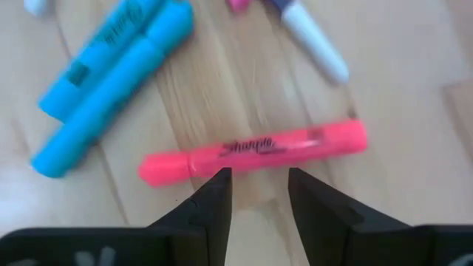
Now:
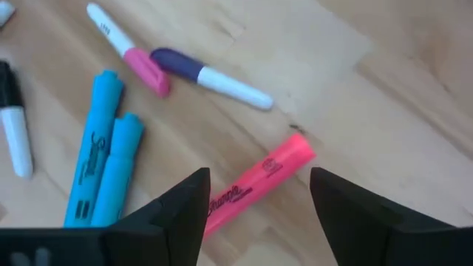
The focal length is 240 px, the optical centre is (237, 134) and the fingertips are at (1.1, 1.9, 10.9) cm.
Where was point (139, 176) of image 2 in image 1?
[161, 77]
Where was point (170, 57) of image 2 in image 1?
out of view
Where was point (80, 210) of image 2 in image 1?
[78, 76]
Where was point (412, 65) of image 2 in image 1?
out of view
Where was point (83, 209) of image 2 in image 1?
[81, 75]
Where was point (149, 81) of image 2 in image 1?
out of view
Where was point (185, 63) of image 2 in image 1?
out of view
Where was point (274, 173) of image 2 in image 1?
[314, 147]
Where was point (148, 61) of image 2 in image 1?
out of view
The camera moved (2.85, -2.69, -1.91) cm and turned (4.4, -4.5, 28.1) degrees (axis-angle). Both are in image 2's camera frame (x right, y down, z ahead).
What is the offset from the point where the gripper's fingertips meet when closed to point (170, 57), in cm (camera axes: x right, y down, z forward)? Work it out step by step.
Same point in image 1: out of view, so can't triangulate
Estimated depth ≈ 16.0 cm
Right of the camera = (x - centre x) × depth / focal length = (170 - 237) × 16.0 / 240 = -4.5 cm
Down from the camera = (y - centre y) × depth / focal length = (57 - 134) × 16.0 / 240 = -5.1 cm
Offset = (right, down, depth) - fingertips = (-4.5, -5.1, 16.0) - (1.1, 1.9, 10.9) = (-5.6, -7.0, 5.1) cm
Between the fingers? no
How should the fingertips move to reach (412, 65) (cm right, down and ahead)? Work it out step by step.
Same point in image 1: out of view, so can't triangulate
Estimated depth ≈ 15.0 cm
Right of the camera = (x - centre x) × depth / focal length = (412 - 237) × 15.0 / 240 = 10.9 cm
Down from the camera = (y - centre y) × depth / focal length = (65 - 134) × 15.0 / 240 = -4.3 cm
Offset = (right, down, depth) - fingertips = (10.9, -4.3, 15.0) - (1.1, 1.9, 10.9) = (9.8, -6.2, 4.1) cm
Between the fingers? no
